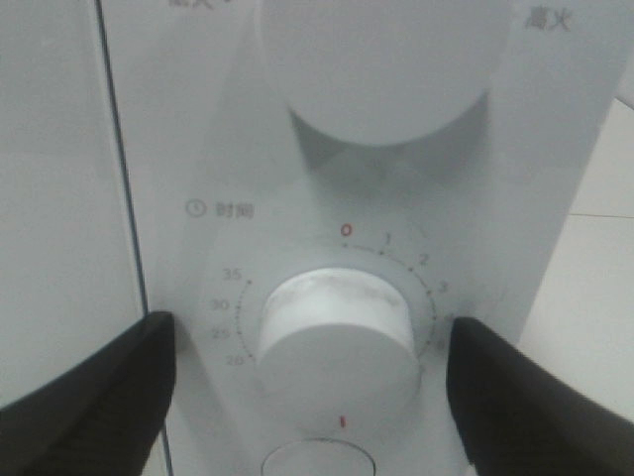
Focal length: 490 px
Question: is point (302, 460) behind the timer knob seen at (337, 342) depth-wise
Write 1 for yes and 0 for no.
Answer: 1

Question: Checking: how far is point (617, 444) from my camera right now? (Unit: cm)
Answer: roughly 7.3 centimetres

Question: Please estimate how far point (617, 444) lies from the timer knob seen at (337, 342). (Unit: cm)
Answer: roughly 5.0 centimetres

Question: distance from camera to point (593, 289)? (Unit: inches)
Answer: roughly 12.8 inches

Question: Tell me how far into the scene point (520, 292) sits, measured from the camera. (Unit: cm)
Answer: roughly 11.6 centimetres

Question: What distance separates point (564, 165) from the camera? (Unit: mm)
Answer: roughly 99 millimetres

